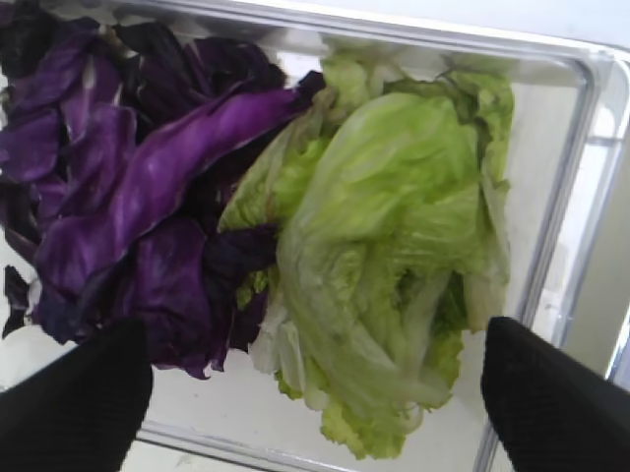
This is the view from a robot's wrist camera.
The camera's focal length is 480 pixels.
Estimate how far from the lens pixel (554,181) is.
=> 6.6 inches.
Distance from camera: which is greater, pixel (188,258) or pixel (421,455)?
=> Pixel (421,455).
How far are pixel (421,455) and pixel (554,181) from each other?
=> 4.8 inches.
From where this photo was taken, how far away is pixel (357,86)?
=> 6.2 inches.
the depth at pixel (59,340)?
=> 6.6 inches.
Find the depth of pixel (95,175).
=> 6.2 inches.
